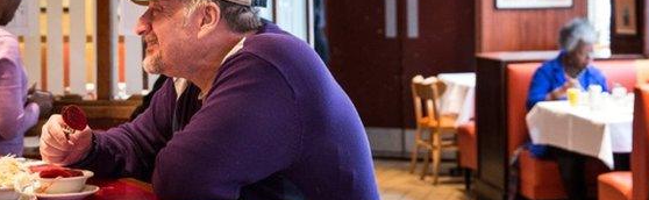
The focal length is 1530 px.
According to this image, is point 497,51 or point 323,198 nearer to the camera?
point 323,198

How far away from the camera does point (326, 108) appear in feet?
10.8

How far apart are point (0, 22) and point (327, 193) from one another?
2.40 meters

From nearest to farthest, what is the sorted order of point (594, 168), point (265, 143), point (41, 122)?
point (265, 143) < point (41, 122) < point (594, 168)

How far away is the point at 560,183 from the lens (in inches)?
383

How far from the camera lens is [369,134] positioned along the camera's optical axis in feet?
47.9

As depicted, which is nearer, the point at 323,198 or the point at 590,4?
the point at 323,198

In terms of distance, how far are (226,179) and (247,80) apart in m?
0.21

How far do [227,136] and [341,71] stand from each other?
36.7 feet

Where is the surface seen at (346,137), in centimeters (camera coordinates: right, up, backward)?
(5, -8, -332)

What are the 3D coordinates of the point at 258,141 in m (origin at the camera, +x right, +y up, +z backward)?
(-0.14, -0.09, -3.23)

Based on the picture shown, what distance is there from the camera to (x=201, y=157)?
128 inches

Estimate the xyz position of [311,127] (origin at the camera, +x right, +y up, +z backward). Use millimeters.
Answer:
(-28, -58, -3271)

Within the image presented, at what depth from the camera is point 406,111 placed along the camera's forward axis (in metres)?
14.2

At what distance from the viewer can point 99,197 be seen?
3.65 m

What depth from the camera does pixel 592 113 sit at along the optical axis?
8.99m

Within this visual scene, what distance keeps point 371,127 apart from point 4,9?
9.21 meters

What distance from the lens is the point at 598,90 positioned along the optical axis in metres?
9.05

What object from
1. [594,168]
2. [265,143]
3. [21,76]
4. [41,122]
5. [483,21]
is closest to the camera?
[265,143]

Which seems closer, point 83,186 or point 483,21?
point 83,186

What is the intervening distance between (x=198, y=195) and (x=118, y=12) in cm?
400

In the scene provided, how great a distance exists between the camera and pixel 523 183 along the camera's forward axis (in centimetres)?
993

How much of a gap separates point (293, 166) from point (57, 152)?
2.70ft
